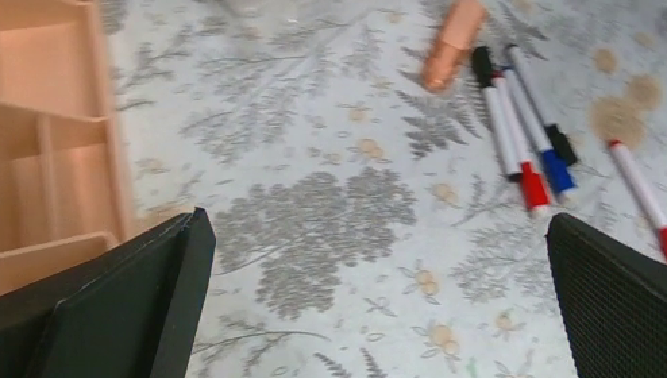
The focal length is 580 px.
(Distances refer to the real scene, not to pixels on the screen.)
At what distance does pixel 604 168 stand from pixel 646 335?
1.173ft

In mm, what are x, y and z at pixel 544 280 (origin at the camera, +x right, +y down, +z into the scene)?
(142, 61, 382)

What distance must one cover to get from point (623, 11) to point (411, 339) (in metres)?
0.326

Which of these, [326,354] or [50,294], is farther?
[326,354]

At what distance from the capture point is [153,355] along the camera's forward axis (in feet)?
0.384

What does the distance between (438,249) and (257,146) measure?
13.7cm

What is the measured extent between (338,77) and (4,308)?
340 millimetres

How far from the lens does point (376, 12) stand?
0.433m

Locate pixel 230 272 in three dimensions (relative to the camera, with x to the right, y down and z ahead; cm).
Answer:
(-6.2, 5.0, 36.5)

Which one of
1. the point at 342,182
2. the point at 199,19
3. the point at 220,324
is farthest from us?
the point at 199,19

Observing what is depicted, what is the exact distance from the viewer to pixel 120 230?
1.086 ft

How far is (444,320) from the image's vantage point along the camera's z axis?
368mm

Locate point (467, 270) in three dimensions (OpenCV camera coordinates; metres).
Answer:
(0.089, 0.053, 0.379)

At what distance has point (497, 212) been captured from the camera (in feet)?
1.291

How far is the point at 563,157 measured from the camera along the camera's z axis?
1.305 feet

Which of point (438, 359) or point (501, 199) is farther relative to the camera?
point (501, 199)

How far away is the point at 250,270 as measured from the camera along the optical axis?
1.201 feet

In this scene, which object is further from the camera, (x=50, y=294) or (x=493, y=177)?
(x=493, y=177)

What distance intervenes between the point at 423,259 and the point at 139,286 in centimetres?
28.5

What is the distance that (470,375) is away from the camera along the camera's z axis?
359 millimetres

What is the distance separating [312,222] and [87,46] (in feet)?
0.580

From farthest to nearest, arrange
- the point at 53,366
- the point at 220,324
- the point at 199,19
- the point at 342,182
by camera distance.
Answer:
1. the point at 199,19
2. the point at 342,182
3. the point at 220,324
4. the point at 53,366

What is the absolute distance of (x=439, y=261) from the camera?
1.243ft
